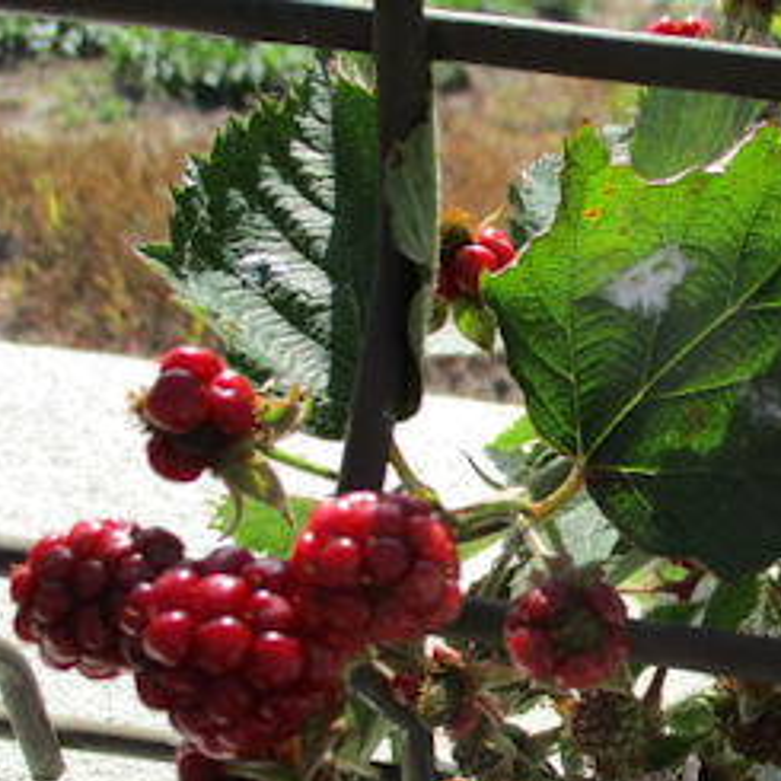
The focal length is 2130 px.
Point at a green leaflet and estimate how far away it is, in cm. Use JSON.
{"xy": [715, 333], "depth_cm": 30.8}
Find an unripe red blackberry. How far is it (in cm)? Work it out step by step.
Position in the image: (231, 655)
Edge pixels: (160, 575), (298, 728)
Span in the image = √((298 - 160)² + (728 - 575)²) = 206 px
True span ≈ 2.5 cm
Depth = focal length × true span / span in the image = 2130 × 2.5 / 206 = 25.8 cm
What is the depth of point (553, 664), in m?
0.277
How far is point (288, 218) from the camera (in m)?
0.338
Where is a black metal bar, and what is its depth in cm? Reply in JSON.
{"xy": [406, 731], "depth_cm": 31.1}
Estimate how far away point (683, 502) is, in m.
0.321
